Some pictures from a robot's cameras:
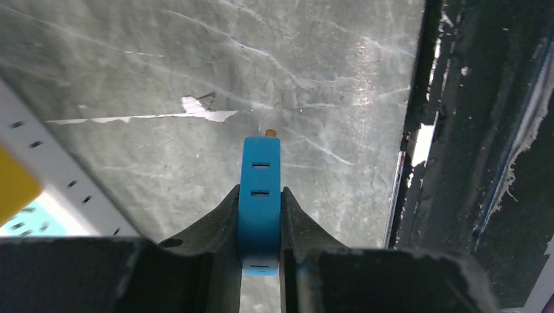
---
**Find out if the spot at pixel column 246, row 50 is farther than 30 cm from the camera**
nope

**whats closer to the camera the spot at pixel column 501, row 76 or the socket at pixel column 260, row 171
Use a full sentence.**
The closer one is the socket at pixel column 260, row 171.

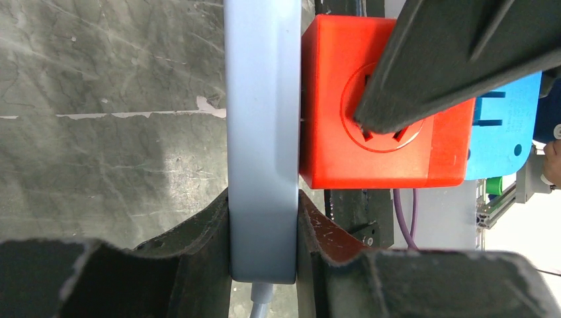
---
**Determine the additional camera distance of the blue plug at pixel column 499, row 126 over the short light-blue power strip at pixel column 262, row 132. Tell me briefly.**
I'd say 2.9 cm.

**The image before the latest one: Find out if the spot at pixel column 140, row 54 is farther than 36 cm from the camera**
nope

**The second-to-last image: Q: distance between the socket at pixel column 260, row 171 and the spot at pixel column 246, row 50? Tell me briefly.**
Around 7.5 cm.

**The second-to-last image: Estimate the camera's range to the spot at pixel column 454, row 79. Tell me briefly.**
It's roughly 16.1 cm from the lens.

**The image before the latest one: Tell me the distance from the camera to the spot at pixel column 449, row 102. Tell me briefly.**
About 16.7 cm.

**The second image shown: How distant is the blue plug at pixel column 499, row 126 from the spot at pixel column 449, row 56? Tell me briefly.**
It's about 7.3 cm.

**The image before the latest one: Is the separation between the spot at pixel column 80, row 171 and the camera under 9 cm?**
nope

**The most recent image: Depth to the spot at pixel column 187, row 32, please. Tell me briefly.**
Its depth is about 20.4 cm.

